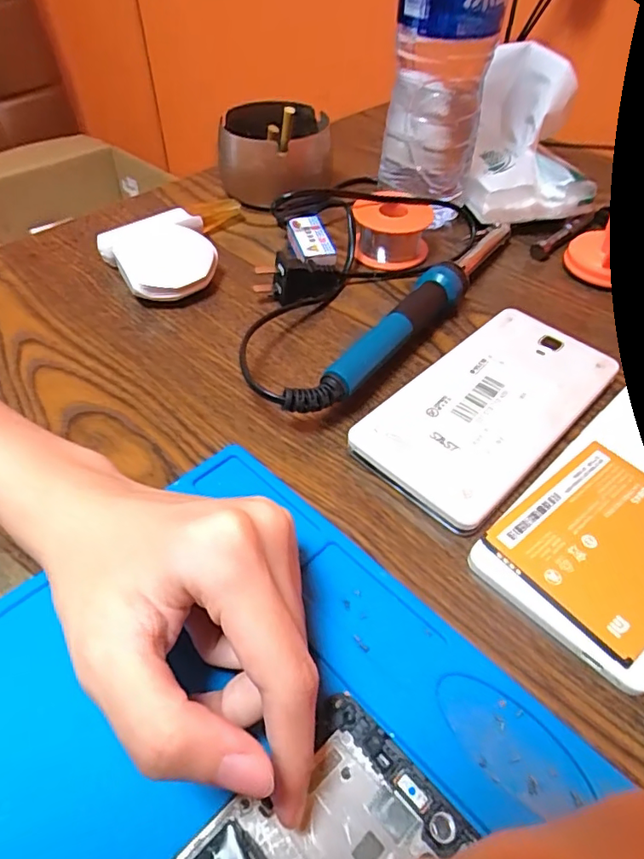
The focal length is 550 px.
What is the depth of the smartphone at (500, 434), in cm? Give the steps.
Opposite edges: (555, 328), (403, 493)
Actual span across the line of sight ≈ 11.1 cm
Apparent span = √((555 − 403)² + (493 − 328)²) = 224 px
Depth = focal length × actual span / apparent span = 550 × 11.1 / 224 = 27.3 cm
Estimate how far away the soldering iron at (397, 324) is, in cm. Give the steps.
Opposite edges: (289, 412), (510, 228)
Actual span across the line of sight ≈ 16.3 cm
Apparent span = √((510 − 289)² + (412 − 228)²) = 288 px
Depth = focal length × actual span / apparent span = 550 × 16.3 / 288 = 31.1 cm
